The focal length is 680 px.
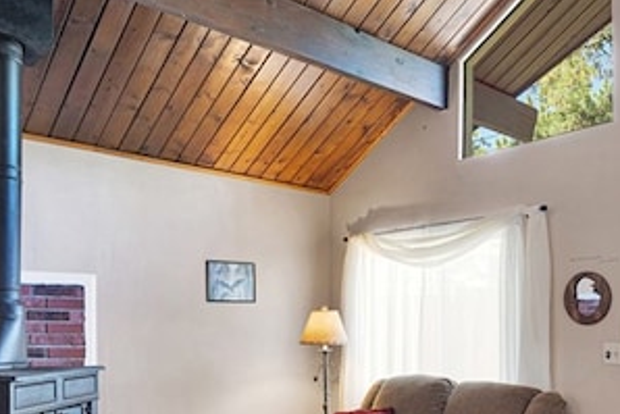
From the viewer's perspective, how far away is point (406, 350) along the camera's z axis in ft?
14.7

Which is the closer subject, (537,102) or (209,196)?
(537,102)

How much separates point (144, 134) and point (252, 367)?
5.59 feet

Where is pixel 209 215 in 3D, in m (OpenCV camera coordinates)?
(-0.65, 0.08, 4.85)

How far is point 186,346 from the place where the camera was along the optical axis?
4612 mm

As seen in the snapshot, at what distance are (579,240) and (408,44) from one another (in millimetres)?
1648

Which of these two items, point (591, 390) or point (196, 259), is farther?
point (196, 259)

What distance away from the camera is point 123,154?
180 inches

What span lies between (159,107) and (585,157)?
8.13 feet

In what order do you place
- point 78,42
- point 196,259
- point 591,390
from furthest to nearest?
point 196,259, point 78,42, point 591,390

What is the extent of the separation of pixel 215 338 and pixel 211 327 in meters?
0.08

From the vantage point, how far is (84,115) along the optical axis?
4265 mm

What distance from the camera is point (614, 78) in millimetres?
3441

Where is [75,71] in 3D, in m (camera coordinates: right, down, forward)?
(-1.18, -0.68, 3.99)

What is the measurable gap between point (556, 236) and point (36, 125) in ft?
9.77

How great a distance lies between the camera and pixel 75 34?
3.80m

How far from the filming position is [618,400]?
3.13 metres

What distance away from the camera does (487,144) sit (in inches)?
166

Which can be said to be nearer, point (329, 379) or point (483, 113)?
point (483, 113)

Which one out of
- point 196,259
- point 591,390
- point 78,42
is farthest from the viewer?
point 196,259

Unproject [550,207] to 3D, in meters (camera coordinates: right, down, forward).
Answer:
(1.34, -0.01, 3.65)

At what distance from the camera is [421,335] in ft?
14.4

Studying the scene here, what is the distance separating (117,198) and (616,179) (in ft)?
9.79
